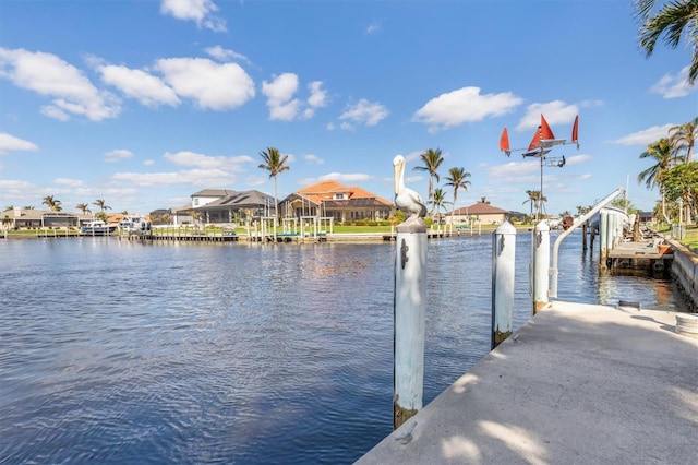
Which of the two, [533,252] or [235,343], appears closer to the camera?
[533,252]

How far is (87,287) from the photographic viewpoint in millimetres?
20031

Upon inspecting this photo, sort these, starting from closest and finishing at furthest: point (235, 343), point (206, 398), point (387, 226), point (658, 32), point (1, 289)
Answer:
point (206, 398)
point (235, 343)
point (658, 32)
point (1, 289)
point (387, 226)

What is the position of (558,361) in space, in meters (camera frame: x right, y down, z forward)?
(2.49, 1.54, 4.47)

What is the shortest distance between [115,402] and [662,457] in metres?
7.73

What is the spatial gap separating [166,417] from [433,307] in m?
9.64

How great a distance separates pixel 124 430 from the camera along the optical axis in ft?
19.1

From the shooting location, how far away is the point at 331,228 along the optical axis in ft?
186

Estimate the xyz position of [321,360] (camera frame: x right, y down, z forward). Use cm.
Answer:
(-63, 289, 850)

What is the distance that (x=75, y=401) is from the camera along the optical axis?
269 inches

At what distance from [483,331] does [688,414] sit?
23.8 feet

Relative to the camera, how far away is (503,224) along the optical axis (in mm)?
6332

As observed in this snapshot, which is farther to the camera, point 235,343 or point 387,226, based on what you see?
point 387,226

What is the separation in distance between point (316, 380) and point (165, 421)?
2.70m

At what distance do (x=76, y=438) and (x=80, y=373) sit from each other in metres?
2.98

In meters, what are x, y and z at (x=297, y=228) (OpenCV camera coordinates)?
(-9.17, -0.68, 66.69)

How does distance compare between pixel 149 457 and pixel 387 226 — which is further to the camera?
pixel 387 226

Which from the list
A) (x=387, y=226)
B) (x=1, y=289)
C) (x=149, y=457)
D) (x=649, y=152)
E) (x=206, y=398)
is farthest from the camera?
(x=387, y=226)

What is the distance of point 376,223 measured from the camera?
6825 centimetres

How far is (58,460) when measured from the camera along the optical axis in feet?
16.9

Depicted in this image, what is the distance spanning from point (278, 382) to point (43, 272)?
92.3 feet

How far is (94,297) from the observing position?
17141 millimetres

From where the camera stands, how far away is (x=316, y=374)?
25.3ft
